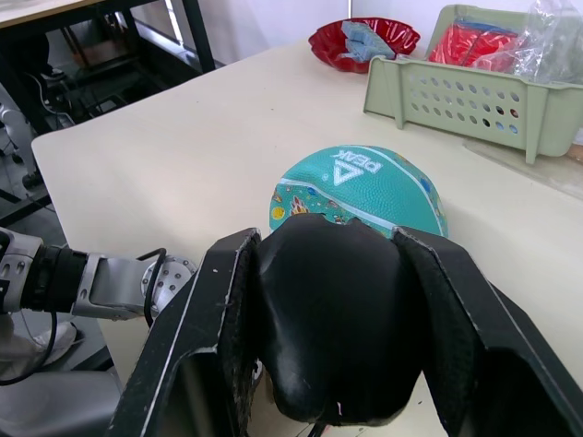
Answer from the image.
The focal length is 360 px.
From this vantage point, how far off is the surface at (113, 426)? The surface at (113, 426) sits 4.9cm from the camera.
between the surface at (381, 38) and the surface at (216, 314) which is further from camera Between the surface at (381, 38) and the surface at (216, 314), the greater distance from the camera belongs to the surface at (381, 38).
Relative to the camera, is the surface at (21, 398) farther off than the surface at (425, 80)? no
